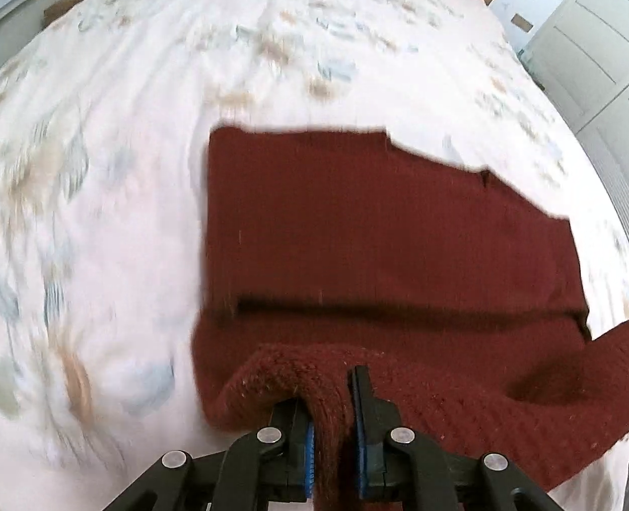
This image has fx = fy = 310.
Depth estimate for the surface at x=166, y=121, please.
(a) 283 mm (b) 588 mm
Answer: a
From the camera's point of view, which is nearer: the surface at x=404, y=336 or the surface at x=388, y=137?
(a) the surface at x=388, y=137 (b) the surface at x=404, y=336
Answer: b
Given the surface at x=262, y=155 and the surface at x=95, y=287, return the one farther from the camera.
(a) the surface at x=95, y=287 (b) the surface at x=262, y=155
Answer: b
From where this photo was taken, how far away is the surface at x=188, y=201?
(a) 368 mm (b) 781 mm (c) 253 mm (d) 536 mm
Answer: c
